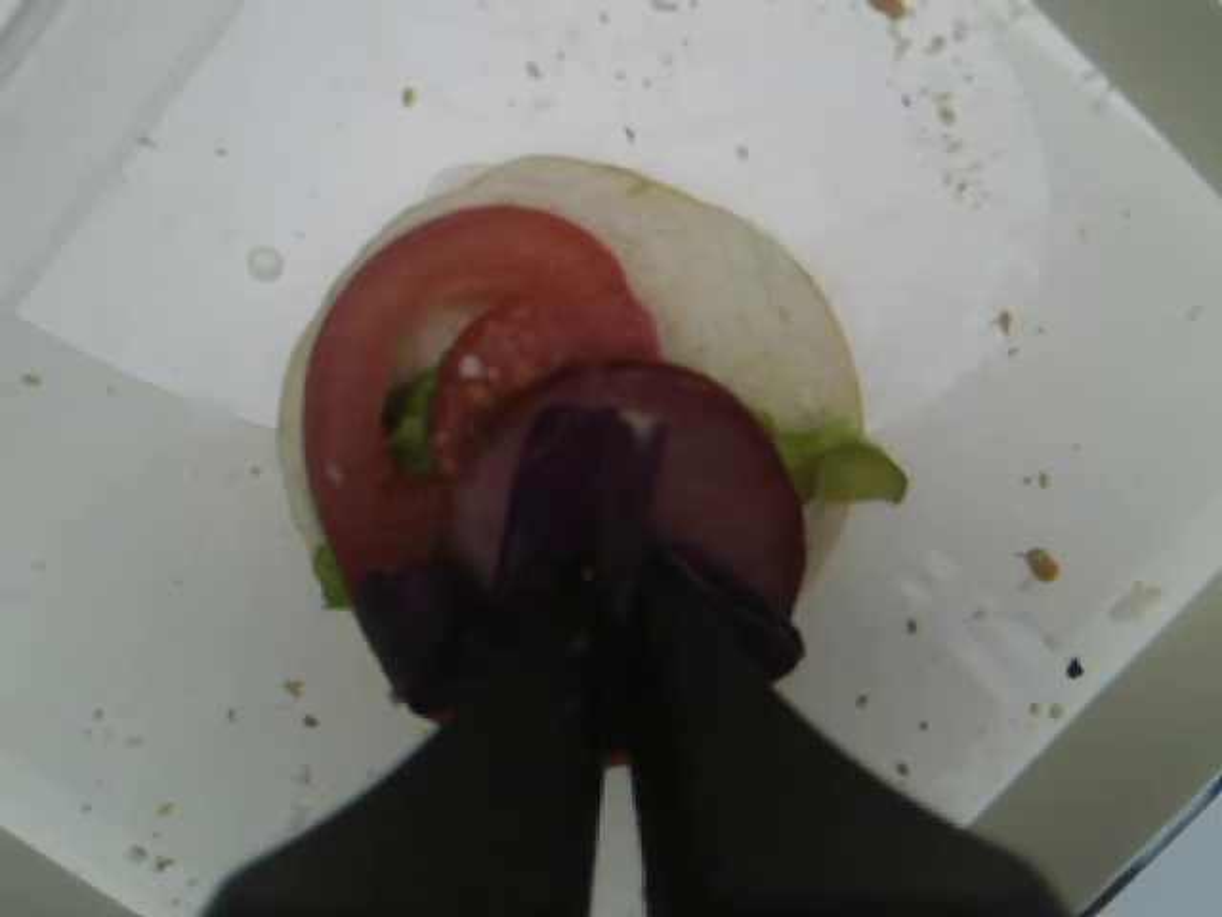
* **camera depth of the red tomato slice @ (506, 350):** 14 cm
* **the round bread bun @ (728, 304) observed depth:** 15 cm
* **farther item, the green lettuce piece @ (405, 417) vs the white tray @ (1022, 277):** the white tray
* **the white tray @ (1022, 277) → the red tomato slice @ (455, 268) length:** 10 cm
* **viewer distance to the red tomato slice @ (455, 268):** 14 cm
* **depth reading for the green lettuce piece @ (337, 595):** 15 cm
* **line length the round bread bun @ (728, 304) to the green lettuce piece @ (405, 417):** 5 cm
